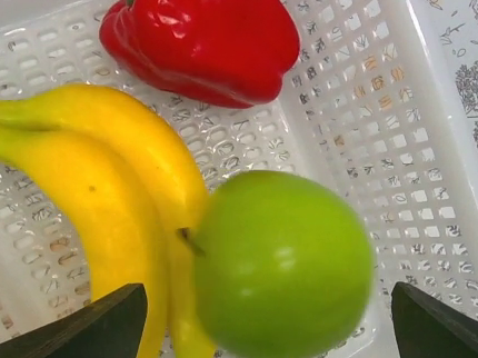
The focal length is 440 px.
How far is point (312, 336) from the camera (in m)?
0.193
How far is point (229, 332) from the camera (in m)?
0.194
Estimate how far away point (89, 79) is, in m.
0.248
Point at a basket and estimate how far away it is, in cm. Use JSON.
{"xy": [448, 132], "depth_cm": 20.2}
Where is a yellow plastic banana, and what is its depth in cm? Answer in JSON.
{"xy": [93, 178], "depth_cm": 19.0}
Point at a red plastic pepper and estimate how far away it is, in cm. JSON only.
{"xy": [202, 32], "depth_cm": 19.3}
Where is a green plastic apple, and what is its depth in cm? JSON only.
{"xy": [282, 265], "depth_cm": 18.1}
